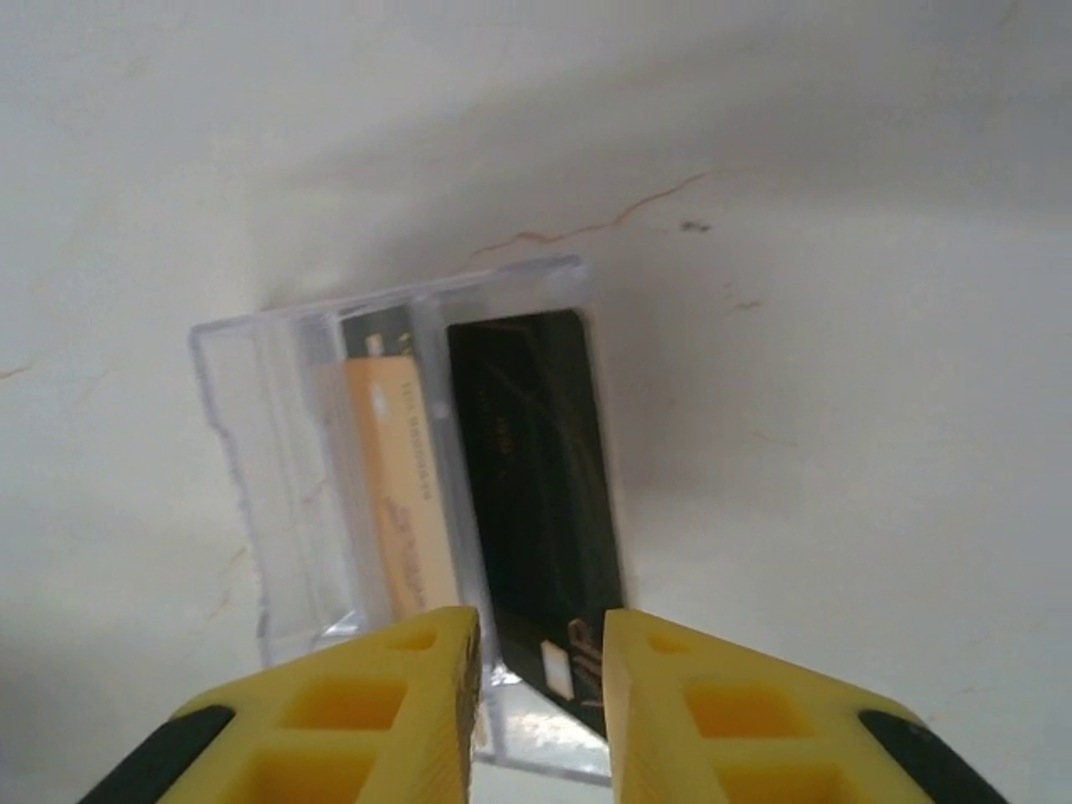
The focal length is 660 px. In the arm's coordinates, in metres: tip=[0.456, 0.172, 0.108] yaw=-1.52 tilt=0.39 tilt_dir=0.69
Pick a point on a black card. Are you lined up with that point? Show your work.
Black card: pixel (526, 406)
Spot straight below the gripper: (579, 559)
Gap right in the picture ≈ -0.011 m
Gap up in the picture ≈ 0.029 m
Picture right, in the arm's axes = (cos(yaw), sin(yaw)) = (cos(-1.52), sin(-1.52)) = (0.051, -0.999)
Picture up, in the arm's axes = (-sin(yaw), cos(yaw)) = (0.999, 0.051)
Move = gap right × picture right + gap up × picture up = -0.011 × (0.051, -0.999) + 0.029 × (0.999, 0.051) = (0.028, 0.012) m
New position = tip + move = (0.456, 0.172) + (0.028, 0.012) = (0.484, 0.184) m
Distance to move = √(0.028² + 0.012²) = 0.030 m
Lined up (within 0.02 m)? 0.030 ≥ 0.02, so no
